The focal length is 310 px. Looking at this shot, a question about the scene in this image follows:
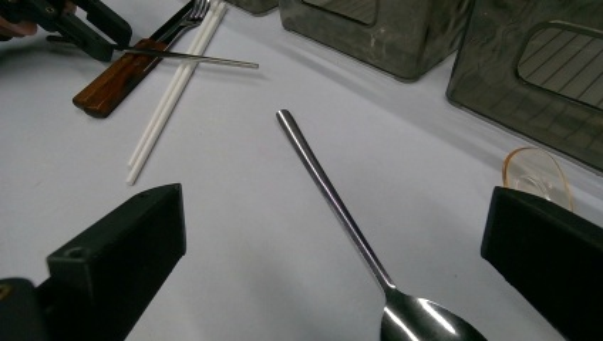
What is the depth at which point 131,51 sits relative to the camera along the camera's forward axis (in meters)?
0.275

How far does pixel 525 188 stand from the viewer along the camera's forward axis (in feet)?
0.501

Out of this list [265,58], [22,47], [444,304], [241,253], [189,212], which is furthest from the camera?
[22,47]

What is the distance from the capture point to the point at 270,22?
30.6cm

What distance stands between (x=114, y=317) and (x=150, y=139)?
0.171 metres

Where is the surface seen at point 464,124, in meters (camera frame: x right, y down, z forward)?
(0.098, -0.028, 0.186)

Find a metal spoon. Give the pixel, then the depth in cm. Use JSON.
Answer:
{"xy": [334, 198], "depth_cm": 16.3}

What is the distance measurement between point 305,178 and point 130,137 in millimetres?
133

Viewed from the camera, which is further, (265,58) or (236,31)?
(236,31)

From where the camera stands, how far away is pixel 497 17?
0.494ft

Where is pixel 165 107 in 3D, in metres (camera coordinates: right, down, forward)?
(-0.102, -0.048, 0.233)

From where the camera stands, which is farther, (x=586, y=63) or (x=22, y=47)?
(x=22, y=47)

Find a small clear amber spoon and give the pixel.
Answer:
[535,175]

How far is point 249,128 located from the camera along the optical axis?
0.207 meters

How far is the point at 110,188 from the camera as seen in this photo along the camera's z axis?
18.8 cm

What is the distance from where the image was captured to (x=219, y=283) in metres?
0.141

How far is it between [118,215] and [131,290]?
0.017m

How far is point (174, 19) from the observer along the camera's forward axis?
12.84 inches

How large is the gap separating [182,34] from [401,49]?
0.222 metres
